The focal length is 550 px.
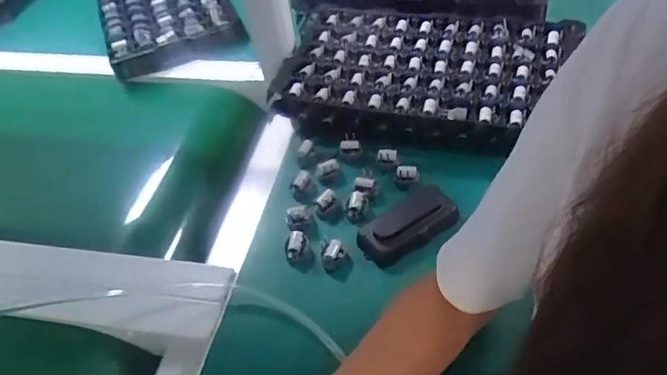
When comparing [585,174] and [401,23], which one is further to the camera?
[401,23]

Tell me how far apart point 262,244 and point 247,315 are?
3.26 inches

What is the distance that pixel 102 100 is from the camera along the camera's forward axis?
0.83 metres

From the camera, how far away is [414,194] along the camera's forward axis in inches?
23.40

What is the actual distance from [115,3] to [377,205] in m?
0.63

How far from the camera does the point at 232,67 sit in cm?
85.2

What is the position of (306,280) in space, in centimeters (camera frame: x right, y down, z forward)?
(-2.7, 9.4, 55.4)

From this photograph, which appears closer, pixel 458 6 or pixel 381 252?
pixel 381 252

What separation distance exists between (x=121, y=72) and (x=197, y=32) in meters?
0.13

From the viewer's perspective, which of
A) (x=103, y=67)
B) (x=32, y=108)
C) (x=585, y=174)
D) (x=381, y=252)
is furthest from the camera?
(x=103, y=67)

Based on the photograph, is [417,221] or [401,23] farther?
[401,23]

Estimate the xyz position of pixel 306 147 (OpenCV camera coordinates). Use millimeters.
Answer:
(-32, -48, 662)

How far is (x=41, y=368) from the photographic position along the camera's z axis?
54.9cm

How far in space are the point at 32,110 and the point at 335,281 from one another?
1.812 ft

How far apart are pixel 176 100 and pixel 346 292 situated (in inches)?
17.05

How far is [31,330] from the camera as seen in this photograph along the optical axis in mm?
545

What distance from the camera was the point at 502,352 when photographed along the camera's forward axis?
42.5cm

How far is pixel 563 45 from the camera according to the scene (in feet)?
2.21

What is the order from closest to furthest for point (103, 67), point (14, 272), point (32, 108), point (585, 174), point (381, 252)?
point (585, 174)
point (381, 252)
point (14, 272)
point (32, 108)
point (103, 67)

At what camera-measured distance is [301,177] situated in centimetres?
63.8

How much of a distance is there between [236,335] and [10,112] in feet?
1.76

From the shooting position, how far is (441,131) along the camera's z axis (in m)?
0.63

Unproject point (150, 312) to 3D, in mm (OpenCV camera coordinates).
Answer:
(-178, 122, 548)
